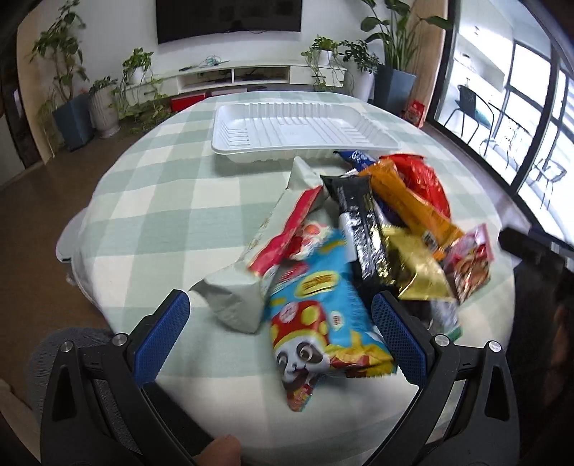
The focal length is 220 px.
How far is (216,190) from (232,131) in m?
0.17

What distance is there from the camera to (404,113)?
2030 mm

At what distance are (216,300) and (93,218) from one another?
0.24 metres

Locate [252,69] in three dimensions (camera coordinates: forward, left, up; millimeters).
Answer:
(1898, 306, 1710)

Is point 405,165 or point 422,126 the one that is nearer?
point 405,165

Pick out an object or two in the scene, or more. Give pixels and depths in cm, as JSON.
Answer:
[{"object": "blue panda packet", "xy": [319, 323], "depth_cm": 12.1}]

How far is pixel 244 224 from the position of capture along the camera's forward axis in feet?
0.77

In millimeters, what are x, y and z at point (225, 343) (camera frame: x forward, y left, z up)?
(146, 41, -85)

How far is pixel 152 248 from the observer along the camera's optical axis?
0.20 meters

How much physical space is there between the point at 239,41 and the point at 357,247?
2.49 m

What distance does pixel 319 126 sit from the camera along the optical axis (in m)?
0.41

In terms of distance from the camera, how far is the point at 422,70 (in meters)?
1.68

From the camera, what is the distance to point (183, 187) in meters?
0.28

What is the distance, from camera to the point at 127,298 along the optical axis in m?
0.16

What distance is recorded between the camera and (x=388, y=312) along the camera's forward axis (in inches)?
3.50

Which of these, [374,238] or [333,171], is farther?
[333,171]

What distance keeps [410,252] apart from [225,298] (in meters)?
0.15

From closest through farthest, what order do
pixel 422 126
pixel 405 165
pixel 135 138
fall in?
1. pixel 405 165
2. pixel 135 138
3. pixel 422 126
